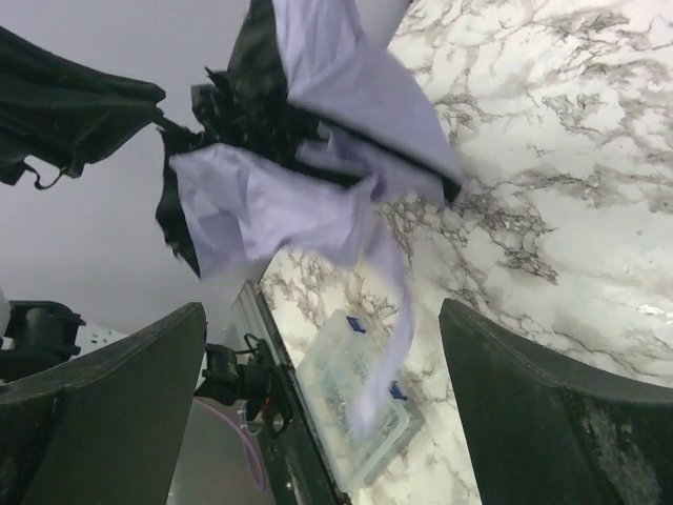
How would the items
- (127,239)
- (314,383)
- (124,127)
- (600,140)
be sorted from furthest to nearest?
1. (127,239)
2. (314,383)
3. (600,140)
4. (124,127)

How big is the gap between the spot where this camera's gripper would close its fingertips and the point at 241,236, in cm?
21.3

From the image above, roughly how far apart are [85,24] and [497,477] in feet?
2.680

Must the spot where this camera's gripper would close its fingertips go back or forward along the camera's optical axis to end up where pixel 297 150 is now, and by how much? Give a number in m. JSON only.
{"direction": "forward", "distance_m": 0.186}

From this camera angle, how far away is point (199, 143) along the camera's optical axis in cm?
35.7

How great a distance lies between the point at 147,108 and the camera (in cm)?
31.7

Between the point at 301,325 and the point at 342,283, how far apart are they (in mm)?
128

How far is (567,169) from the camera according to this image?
42.5cm

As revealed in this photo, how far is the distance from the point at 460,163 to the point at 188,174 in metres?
0.361

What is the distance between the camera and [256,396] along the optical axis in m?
0.738

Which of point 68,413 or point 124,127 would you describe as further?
point 124,127

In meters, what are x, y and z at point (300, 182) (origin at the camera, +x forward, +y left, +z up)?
(0.322, 0.031, 0.056)

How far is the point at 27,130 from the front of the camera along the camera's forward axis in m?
0.307

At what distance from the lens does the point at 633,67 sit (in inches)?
15.77

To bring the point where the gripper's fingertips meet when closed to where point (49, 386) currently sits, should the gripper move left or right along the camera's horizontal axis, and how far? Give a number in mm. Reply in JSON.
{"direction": "left", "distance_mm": 48}

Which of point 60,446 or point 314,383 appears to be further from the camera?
point 314,383

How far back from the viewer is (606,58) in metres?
0.425

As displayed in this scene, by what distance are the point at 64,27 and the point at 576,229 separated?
776mm

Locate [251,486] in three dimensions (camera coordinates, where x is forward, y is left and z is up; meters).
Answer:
(0.727, 0.156, -0.412)

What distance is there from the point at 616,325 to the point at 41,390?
40.4cm

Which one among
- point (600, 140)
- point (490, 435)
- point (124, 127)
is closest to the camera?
point (490, 435)

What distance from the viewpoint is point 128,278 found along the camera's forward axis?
0.878m

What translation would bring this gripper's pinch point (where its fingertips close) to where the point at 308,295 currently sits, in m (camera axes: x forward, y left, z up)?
(0.611, 0.050, -0.054)

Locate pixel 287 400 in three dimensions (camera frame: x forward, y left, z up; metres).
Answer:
(0.709, 0.089, -0.250)

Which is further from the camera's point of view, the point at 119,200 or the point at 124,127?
the point at 119,200

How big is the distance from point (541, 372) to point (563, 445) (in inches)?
0.63

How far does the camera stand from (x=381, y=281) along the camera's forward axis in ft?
2.006
